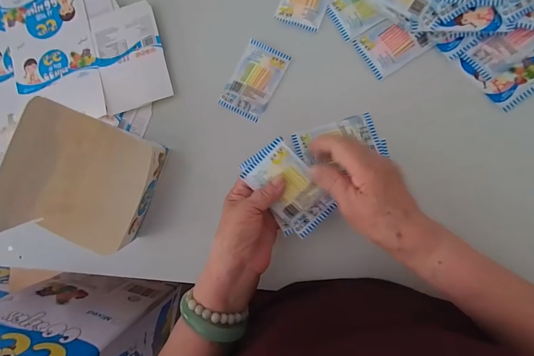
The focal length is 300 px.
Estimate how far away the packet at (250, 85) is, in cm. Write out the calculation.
Endpoints: (271, 47), (236, 113)
Physical size: about 10.6 cm
Size in pixels = sqrt((271 - 236)^2 + (113 - 47)^2) = 75 px
Depth = focal length * physical size / size in pixels = 300 * 10.6 / 75 = 42.4 cm
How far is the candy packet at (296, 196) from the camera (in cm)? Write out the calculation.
Endpoints: (258, 151), (316, 225)
Physical size: about 10.8 cm
Size in pixels = sqrt((316 - 258)^2 + (225 - 151)^2) = 94 px
Depth = focal length * physical size / size in pixels = 300 * 10.8 / 94 = 34.5 cm
